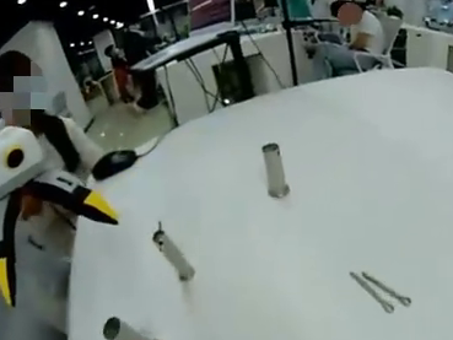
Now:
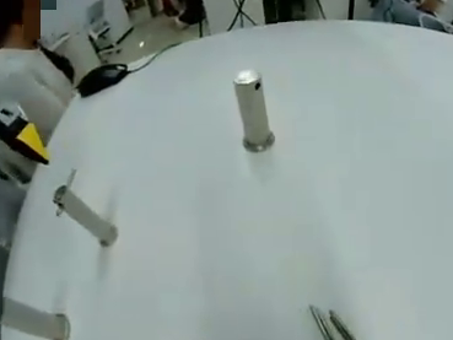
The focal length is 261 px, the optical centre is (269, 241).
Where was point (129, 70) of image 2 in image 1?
[138, 154]
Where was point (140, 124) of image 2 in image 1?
[176, 194]
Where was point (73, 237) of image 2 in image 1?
[146, 282]
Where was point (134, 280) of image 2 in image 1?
[221, 295]
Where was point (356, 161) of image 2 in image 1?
[346, 189]
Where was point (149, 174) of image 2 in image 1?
[204, 226]
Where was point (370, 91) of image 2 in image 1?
[339, 140]
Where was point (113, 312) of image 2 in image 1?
[209, 322]
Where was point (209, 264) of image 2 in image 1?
[276, 269]
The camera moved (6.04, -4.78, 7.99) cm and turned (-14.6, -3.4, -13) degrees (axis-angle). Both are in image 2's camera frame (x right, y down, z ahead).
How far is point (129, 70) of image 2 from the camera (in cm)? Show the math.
In image 1: (138, 154)
Lens distortion: too large to triangulate
Depth ≈ 33.9 cm
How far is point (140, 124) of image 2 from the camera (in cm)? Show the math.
In image 1: (176, 194)
Lens distortion: too large to triangulate
Depth ≈ 24.6 cm
